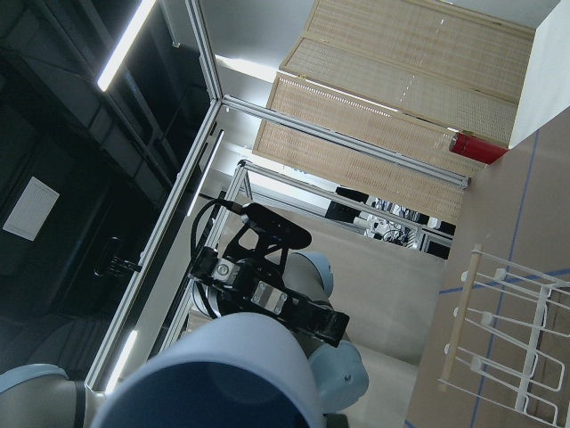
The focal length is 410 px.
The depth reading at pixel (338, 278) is 1.89 metres.
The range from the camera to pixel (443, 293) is 1.28 metres.
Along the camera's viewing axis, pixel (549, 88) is 1.26 metres out.
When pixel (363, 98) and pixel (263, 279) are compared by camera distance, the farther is pixel (363, 98).
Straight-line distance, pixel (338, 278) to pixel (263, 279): 1.48 metres.
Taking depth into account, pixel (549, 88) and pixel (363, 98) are 0.81 metres apart.
